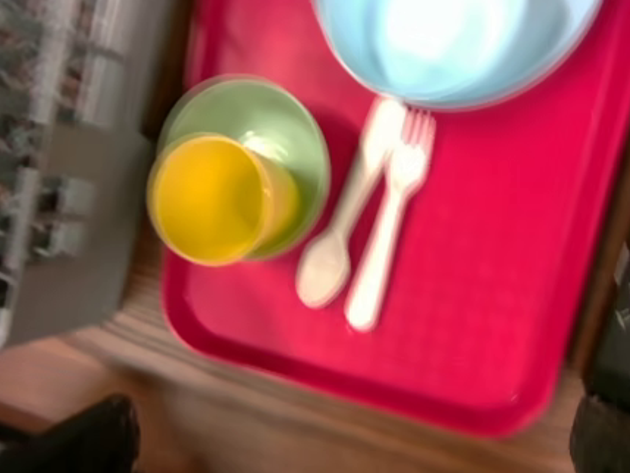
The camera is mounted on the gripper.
Distance of the surface at column 361, row 281 from camera < 18 centimeters? -> no
In terms of distance to the camera, which is greater: the surface at column 147, row 137 or the surface at column 502, row 96? -> the surface at column 147, row 137
how far the surface at column 561, row 38 from the surface at column 544, row 144 -> 7 centimeters
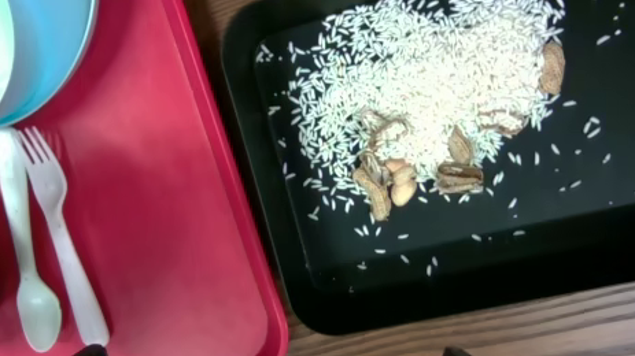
Distance of the surface at column 514, row 208 from camera < 65 centimeters? -> yes
how far the surface at column 56, row 281 from the surface at column 165, row 295 -> 8 centimeters
